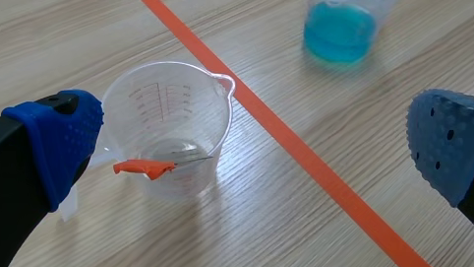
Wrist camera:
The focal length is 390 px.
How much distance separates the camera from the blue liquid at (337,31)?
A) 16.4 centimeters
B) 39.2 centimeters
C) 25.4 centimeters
B) 39.2 centimeters
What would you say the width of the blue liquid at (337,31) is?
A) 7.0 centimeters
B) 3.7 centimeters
A) 7.0 centimeters
